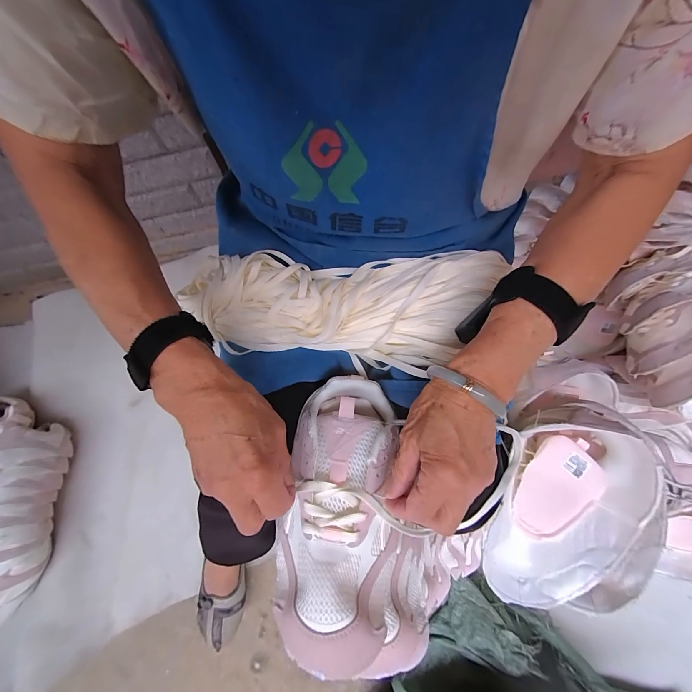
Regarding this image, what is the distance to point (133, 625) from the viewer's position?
0.62 metres

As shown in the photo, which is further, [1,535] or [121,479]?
[121,479]

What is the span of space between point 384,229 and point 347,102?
0.10 m

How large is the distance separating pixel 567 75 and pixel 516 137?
47 millimetres

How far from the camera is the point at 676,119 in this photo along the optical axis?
0.591 feet

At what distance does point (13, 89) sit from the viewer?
177 mm

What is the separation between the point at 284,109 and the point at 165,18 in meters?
0.07

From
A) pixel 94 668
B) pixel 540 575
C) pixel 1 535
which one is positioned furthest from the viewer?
pixel 94 668

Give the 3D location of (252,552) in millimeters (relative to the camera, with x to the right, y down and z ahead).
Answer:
(-176, 390, 566)

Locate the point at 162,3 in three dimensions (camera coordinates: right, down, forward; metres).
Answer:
(-0.100, -0.188, 0.165)

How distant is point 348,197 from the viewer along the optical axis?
0.26 meters

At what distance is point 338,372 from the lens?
0.39m

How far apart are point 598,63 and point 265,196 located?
24.5cm

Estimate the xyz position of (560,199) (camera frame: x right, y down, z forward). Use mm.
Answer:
(484, -330, 677)

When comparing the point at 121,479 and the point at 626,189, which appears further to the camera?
the point at 121,479

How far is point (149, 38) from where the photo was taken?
19.2 centimetres

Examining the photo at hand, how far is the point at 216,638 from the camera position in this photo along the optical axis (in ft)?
1.79

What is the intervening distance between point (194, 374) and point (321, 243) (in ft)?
0.61

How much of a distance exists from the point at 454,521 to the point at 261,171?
309 millimetres

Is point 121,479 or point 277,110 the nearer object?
point 277,110

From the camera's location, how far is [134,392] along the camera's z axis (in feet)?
2.46

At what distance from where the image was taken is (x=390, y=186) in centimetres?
24.6

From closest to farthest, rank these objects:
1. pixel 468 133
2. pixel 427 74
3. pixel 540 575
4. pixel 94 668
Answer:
1. pixel 427 74
2. pixel 468 133
3. pixel 540 575
4. pixel 94 668
